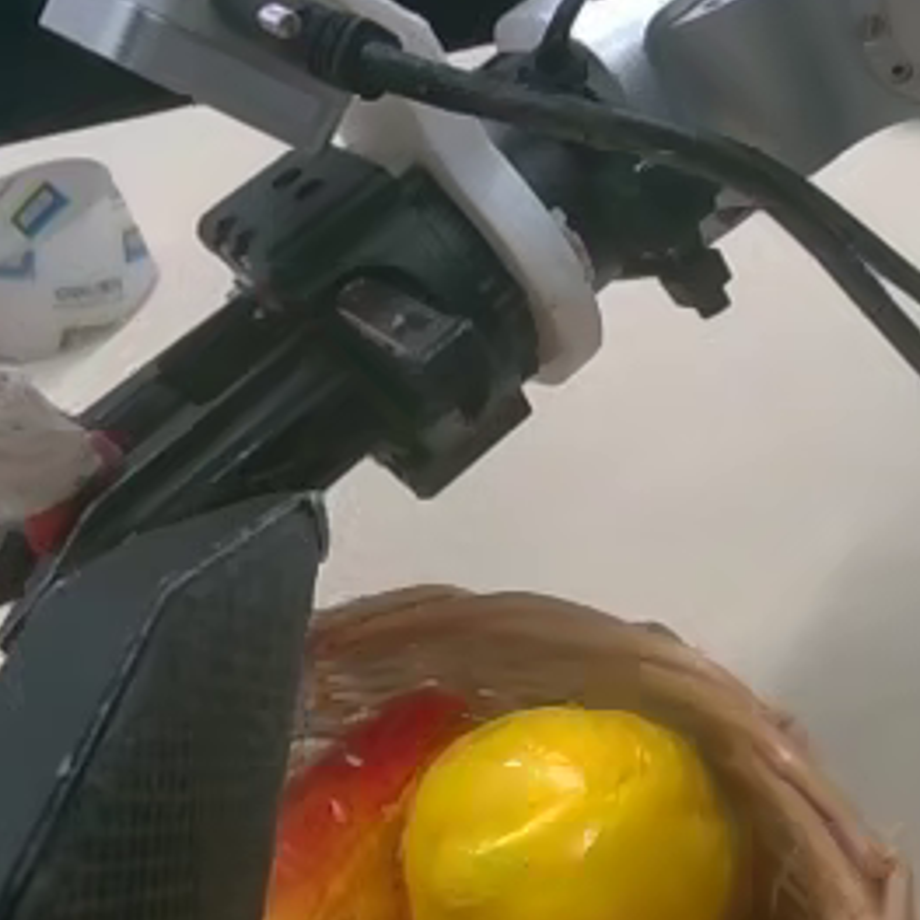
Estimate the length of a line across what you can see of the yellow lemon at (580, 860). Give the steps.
True size ≈ 6.2 cm
Endpoints: (404, 860), (732, 860)
Apparent size = 732 - 404 = 328 px
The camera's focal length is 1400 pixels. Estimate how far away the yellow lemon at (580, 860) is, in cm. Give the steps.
Depth = focal length * true size / apparent size = 1400 * 6.2 / 328 = 26.5 cm
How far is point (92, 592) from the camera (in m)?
0.077
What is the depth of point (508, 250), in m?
0.255
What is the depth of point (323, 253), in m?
0.249
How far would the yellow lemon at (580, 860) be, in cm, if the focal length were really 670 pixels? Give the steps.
Depth = focal length * true size / apparent size = 670 * 6.2 / 328 = 12.7 cm
